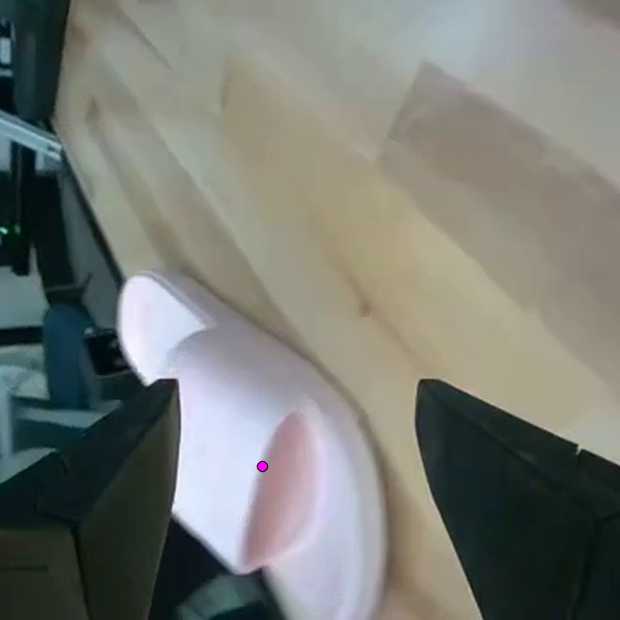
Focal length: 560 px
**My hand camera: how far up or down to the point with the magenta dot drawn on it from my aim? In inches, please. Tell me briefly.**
4 inches down relative to the gripper axis.

